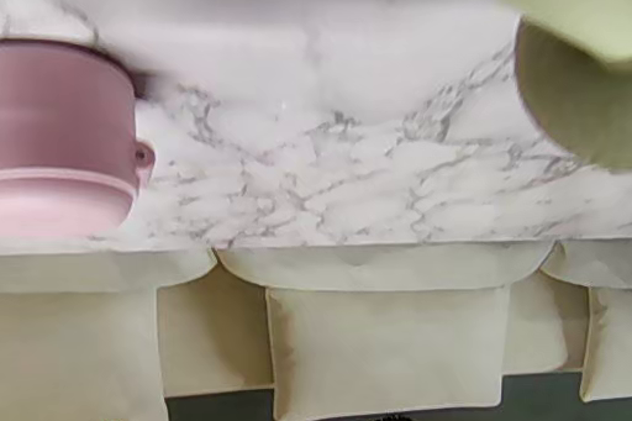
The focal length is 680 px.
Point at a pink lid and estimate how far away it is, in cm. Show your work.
Position in the image: (26, 137)
Endpoints: (28, 40), (28, 237)
Span in the image = 237 - 40 = 197 px
Real span ≈ 5.8 cm
Depth = focal length · real span / span in the image = 680 · 5.8 / 197 = 20.0 cm
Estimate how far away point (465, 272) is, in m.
0.794
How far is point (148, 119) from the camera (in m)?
0.261
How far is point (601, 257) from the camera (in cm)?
85.3
